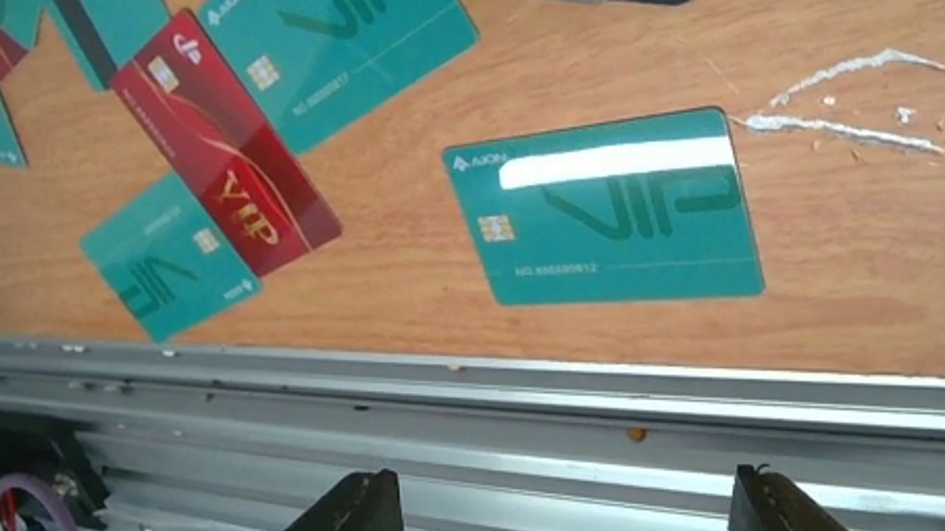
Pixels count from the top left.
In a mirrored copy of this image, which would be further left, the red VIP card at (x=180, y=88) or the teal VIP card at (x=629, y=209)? The teal VIP card
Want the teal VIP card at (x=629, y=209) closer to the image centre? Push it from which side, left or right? Right
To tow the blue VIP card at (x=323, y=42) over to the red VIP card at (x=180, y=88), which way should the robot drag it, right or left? Left
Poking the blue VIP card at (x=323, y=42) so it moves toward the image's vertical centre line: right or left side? Left
